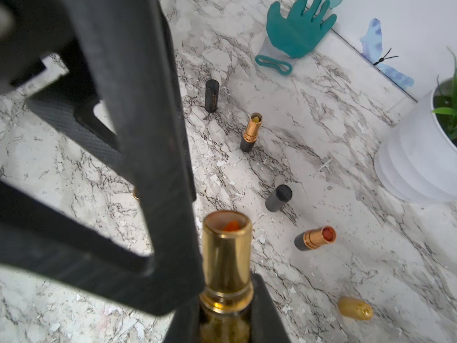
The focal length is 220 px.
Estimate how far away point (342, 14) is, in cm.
46.5
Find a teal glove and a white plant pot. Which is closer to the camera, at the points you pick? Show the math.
Teal glove: at (295, 33), depth ~ 42.1 cm
White plant pot: at (425, 170), depth ~ 24.8 cm
Compare the depths: 24.8 < 42.1
Closer: white plant pot
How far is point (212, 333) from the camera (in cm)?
6.9
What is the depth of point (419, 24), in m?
0.38
